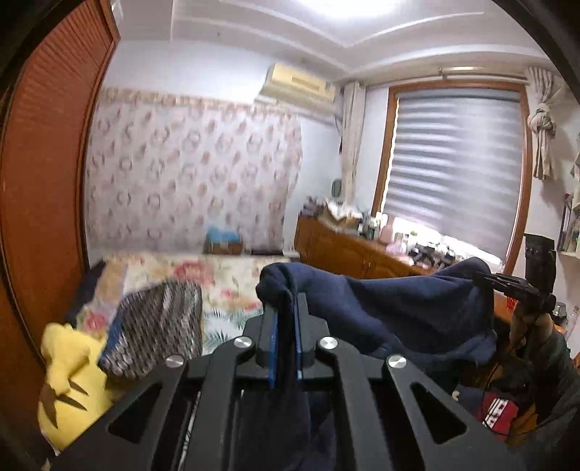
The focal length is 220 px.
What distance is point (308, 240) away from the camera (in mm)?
2453

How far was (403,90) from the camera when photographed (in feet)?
5.628

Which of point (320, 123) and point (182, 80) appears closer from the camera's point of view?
point (182, 80)

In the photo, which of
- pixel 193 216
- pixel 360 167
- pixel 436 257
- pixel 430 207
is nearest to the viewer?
pixel 436 257

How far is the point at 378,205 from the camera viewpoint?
2.139 meters

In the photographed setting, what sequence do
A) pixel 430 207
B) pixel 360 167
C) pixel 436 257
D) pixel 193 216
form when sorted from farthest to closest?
pixel 360 167, pixel 193 216, pixel 430 207, pixel 436 257

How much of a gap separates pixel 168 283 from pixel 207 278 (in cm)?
81.7

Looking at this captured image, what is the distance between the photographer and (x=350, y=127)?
216.7 centimetres

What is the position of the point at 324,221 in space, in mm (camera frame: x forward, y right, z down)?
(2242, 371, -190)

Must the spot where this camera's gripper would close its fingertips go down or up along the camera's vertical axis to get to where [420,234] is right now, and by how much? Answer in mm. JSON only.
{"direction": "up", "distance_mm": 88}

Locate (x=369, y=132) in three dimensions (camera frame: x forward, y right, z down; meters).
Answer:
(2.150, 0.909, -1.207)

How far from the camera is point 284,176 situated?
92.72 inches

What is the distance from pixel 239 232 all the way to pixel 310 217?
2.604ft

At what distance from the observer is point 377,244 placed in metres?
1.803

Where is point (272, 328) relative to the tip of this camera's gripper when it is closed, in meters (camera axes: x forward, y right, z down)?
(-0.043, -0.006, 0.002)

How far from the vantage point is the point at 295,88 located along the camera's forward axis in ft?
6.373

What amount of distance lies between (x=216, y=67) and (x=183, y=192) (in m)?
1.334

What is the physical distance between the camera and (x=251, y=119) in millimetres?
1997

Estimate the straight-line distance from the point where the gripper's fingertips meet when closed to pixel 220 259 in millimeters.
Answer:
1507

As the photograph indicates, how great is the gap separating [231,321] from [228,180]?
5.969ft

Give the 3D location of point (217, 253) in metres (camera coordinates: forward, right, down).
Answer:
(2.020, -0.660, 0.120)

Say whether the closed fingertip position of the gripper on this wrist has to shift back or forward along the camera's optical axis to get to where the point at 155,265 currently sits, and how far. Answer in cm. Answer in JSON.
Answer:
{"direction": "forward", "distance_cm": 110.3}

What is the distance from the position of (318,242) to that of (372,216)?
634 mm

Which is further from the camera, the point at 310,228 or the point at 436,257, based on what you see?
the point at 310,228

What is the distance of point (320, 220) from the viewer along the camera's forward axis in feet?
7.576

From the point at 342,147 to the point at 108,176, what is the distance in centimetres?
247.2

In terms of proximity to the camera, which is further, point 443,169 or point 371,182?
point 371,182
